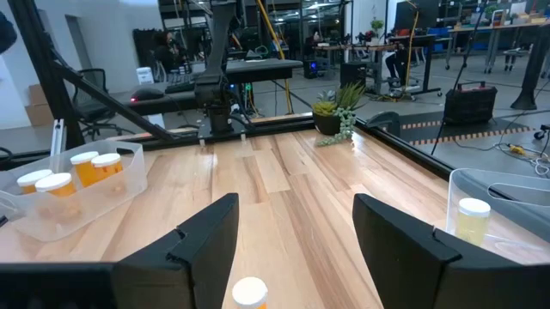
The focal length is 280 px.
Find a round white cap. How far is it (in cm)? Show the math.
Position in the image: (474, 207)
Edges: (459, 207), (490, 207)
Size in the image = 490 - 459 = 31 px
Physical size ~ 3.0 cm
Distance = focal length * physical size / size in the image = 280 * 3.0 / 31 = 27.1 cm
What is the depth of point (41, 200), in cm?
37.6
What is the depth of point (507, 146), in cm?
250.3
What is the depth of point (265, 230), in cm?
37.9
